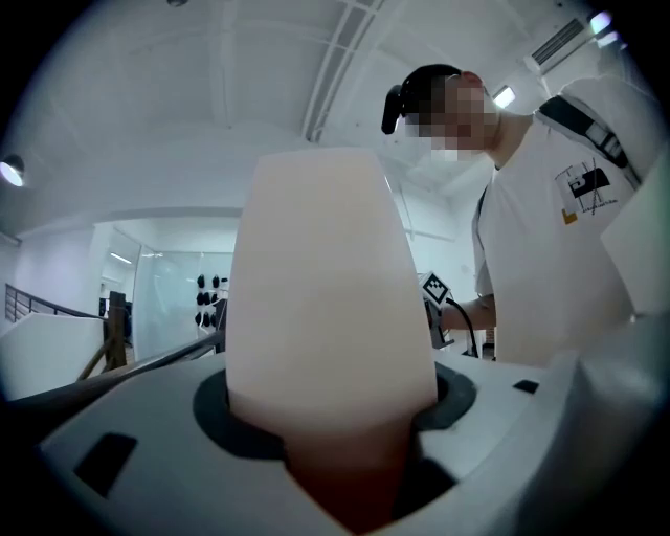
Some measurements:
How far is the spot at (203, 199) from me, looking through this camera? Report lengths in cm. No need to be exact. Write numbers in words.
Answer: one hundred twenty-three centimetres
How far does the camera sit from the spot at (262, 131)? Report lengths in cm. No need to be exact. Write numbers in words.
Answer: one hundred sixty-six centimetres
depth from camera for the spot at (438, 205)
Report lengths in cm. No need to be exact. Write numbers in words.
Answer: two hundred seventy-three centimetres
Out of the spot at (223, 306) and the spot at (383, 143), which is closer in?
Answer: the spot at (223, 306)
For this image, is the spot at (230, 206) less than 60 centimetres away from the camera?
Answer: no
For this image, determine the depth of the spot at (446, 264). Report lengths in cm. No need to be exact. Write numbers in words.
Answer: two hundred fifty centimetres
